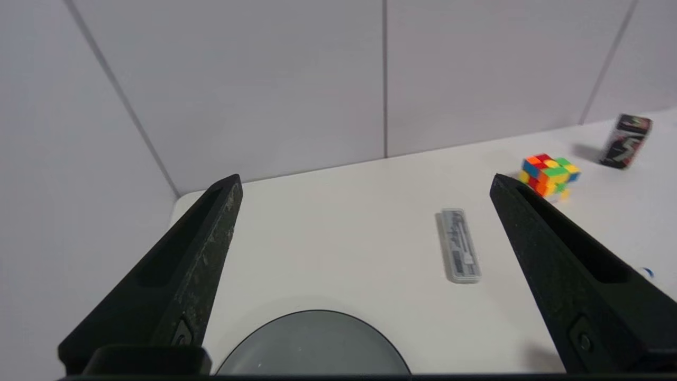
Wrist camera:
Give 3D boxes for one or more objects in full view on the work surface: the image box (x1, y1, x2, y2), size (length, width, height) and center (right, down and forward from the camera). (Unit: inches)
1. gray round plate: [217, 310, 410, 375], [8.0, 2.7, 0.9], [-1.1, 7.0, 15.5] in

